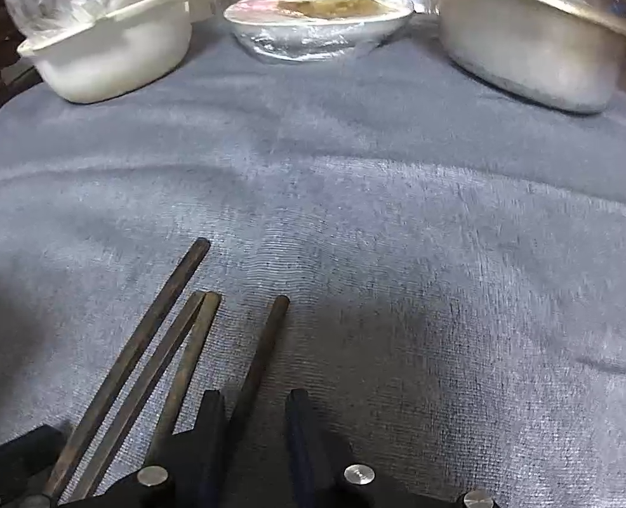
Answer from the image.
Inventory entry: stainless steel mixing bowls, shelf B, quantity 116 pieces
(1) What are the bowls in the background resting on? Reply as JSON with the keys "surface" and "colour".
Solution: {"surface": "cloth", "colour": "grey"}
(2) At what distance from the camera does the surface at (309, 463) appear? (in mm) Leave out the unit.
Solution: 79
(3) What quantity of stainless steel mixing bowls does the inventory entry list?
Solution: The entry lists 116 pieces.
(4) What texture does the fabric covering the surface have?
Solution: Ribbed, slightly wrinkled weave
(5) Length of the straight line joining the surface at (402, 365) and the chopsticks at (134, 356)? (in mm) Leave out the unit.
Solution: 100
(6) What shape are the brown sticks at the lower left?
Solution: They are long, thin and straight.
